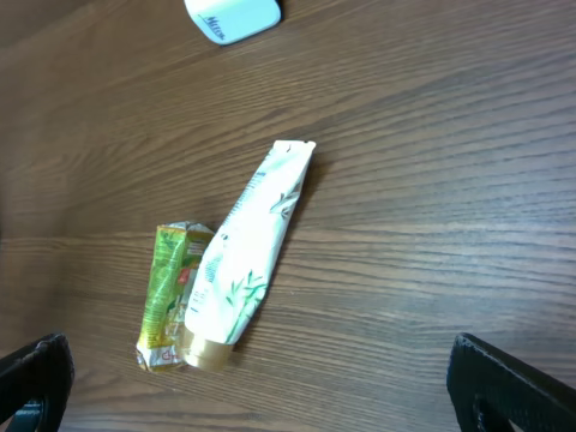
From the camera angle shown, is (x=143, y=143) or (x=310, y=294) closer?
(x=310, y=294)

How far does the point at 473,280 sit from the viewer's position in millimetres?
283

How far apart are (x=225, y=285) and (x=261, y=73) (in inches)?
8.73

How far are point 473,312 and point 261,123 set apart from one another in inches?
9.87

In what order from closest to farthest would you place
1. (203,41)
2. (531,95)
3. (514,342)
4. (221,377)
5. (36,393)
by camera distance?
(36,393) < (514,342) < (531,95) < (221,377) < (203,41)

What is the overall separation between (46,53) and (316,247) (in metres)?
0.606

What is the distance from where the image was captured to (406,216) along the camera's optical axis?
1.023ft

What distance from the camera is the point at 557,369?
0.254m

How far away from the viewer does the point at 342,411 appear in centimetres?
30.8

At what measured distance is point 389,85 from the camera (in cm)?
33.7

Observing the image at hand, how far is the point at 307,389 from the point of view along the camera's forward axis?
1.063 ft

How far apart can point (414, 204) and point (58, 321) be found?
46.4cm

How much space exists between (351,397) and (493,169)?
20.1 cm

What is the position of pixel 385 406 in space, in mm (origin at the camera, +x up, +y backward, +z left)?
(-141, -295, -72)

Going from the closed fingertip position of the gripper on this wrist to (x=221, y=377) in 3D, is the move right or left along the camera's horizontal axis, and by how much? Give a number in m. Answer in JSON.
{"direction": "left", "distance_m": 0.056}

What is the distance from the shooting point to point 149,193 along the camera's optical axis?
17.70 inches

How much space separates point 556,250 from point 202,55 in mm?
392

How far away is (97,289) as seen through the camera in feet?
1.524

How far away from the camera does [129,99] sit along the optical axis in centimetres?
49.9

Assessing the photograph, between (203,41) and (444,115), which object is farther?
(203,41)

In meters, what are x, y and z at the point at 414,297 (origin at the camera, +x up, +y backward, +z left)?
(-0.061, -0.299, -0.094)

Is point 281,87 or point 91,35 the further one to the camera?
point 91,35

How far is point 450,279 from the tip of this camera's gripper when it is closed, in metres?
0.232

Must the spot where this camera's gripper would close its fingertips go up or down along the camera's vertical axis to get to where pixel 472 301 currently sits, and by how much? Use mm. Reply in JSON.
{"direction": "down", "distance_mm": 26}

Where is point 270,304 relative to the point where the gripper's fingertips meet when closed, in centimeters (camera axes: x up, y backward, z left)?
(-4.5, -25.7, 0.9)

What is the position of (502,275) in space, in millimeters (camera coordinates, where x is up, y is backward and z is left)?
(-40, -276, -145)

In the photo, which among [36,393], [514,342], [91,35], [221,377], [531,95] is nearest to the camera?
[36,393]
